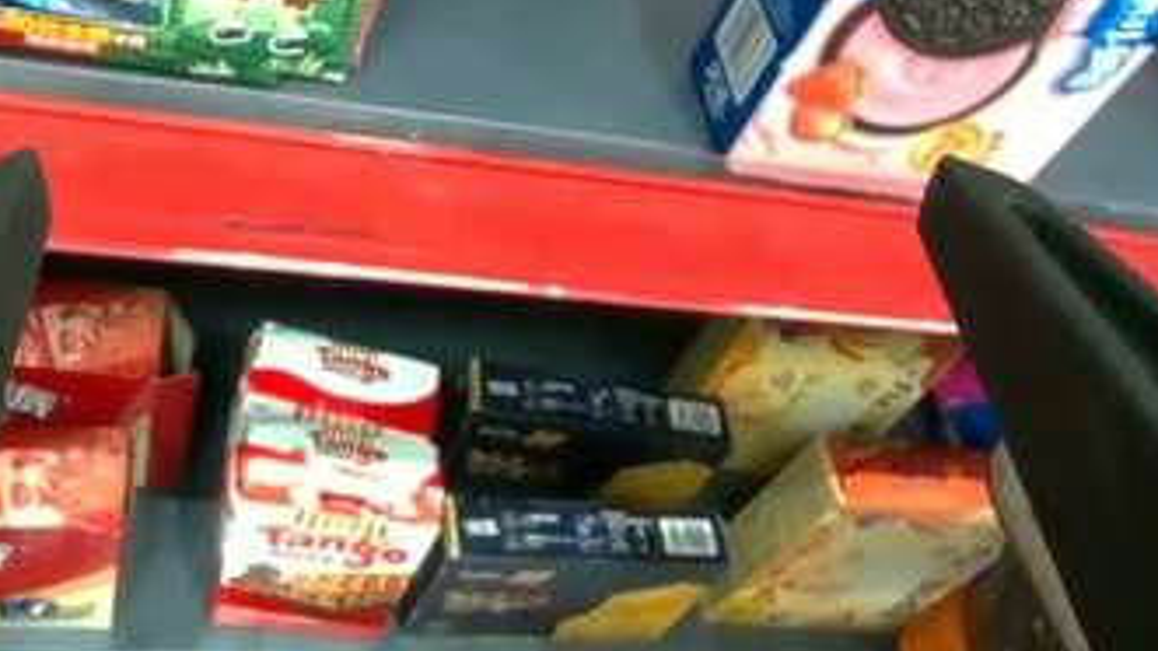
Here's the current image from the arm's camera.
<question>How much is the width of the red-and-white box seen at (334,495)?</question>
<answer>10.4 cm</answer>
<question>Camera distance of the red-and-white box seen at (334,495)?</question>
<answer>54.9 cm</answer>
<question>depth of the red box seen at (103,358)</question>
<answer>58.7 cm</answer>
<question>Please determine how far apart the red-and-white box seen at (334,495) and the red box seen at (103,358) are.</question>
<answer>14.1 cm</answer>
